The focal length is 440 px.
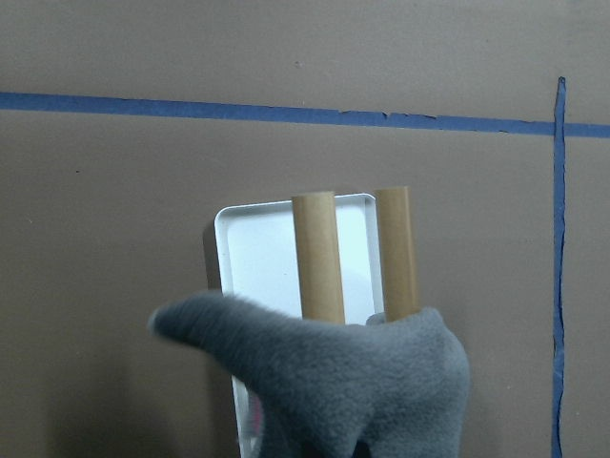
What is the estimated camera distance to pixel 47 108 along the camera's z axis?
25.7 cm

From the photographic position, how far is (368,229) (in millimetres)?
293

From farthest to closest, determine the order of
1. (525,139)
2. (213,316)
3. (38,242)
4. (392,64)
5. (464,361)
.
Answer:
(525,139) → (392,64) → (38,242) → (464,361) → (213,316)

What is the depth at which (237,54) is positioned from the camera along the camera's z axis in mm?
277

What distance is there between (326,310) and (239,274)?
133 millimetres

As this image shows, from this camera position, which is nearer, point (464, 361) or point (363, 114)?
point (464, 361)

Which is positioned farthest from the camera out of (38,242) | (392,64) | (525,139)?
(525,139)

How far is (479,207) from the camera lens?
0.311 m

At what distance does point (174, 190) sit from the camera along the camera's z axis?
271 mm

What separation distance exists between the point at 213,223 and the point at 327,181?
0.254 ft

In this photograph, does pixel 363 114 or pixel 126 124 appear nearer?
pixel 126 124

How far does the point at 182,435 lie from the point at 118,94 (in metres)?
0.210

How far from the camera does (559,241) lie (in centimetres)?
32.4

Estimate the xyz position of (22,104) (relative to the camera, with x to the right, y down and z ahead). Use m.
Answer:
(-0.163, -0.073, 0.254)

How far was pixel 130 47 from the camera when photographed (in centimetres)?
26.5

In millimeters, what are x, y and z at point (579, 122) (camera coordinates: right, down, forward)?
(202, -80, 326)

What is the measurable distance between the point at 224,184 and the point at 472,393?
22.2 cm

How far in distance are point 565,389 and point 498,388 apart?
5.6cm

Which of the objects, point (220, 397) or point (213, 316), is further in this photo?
point (220, 397)

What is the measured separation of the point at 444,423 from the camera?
0.162 metres

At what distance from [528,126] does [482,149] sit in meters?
0.040

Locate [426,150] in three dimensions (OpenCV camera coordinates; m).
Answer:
(0.083, -0.055, 0.302)

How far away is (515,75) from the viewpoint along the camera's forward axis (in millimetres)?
315
